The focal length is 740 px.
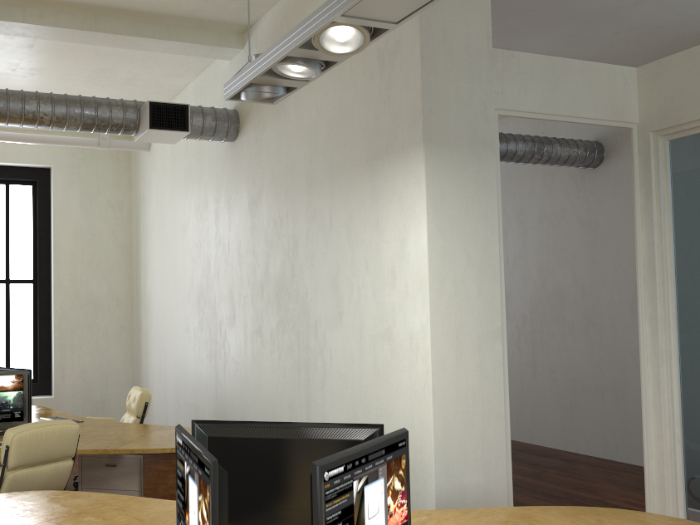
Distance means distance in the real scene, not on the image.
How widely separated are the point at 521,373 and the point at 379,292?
6.06m

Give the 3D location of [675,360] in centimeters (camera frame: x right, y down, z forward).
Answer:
(210, 66, 540)

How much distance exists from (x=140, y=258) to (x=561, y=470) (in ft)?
19.3

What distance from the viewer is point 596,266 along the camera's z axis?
9602mm

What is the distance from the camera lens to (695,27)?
795cm

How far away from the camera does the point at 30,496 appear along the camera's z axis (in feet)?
12.6

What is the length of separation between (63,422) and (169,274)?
4106 millimetres

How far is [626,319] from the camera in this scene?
9241mm

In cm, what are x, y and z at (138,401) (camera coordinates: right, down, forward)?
(-209, 140, 710)

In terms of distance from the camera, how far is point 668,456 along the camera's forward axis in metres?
5.39

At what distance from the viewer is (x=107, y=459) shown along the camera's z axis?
18.5 ft

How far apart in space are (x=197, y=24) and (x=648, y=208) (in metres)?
4.02

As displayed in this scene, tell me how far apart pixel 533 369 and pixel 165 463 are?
617cm

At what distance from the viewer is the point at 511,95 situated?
5.04m

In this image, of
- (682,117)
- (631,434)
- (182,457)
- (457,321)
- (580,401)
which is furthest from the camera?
(580,401)

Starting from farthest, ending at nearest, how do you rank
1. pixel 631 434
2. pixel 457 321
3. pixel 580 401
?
pixel 580 401
pixel 631 434
pixel 457 321

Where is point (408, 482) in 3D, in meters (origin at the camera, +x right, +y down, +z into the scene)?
(0.22, 0.84, 2.91)

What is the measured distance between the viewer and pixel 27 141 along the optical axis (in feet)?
29.1

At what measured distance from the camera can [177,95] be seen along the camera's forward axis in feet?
28.7

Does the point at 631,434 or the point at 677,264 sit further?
the point at 631,434

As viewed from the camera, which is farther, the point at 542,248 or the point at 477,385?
the point at 542,248

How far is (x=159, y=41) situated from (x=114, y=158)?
4223 millimetres

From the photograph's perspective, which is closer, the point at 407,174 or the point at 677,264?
the point at 407,174
